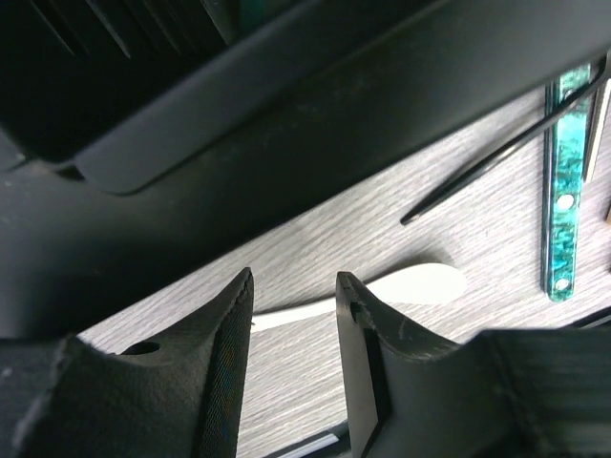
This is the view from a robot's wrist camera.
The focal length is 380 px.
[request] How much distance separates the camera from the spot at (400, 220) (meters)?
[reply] 0.180m
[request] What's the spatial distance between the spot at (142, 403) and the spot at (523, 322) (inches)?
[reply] 8.5in
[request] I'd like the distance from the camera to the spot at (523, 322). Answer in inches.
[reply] 8.2in
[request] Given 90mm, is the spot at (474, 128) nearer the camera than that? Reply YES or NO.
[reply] NO
